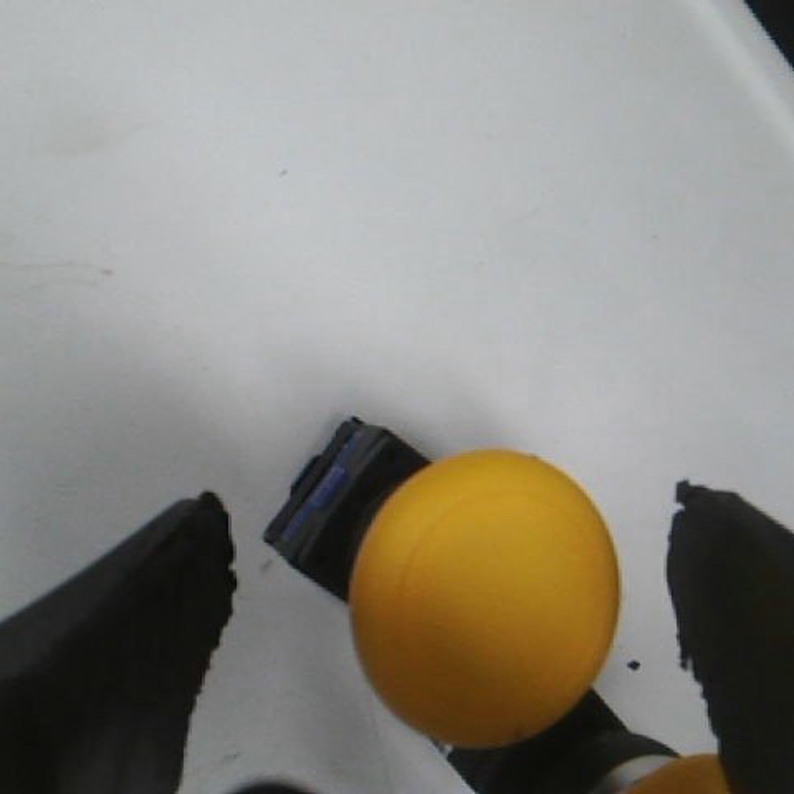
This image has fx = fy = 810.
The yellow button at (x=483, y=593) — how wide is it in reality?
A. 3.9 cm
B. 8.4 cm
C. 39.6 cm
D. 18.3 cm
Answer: A.
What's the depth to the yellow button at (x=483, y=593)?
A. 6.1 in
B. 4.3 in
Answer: B.
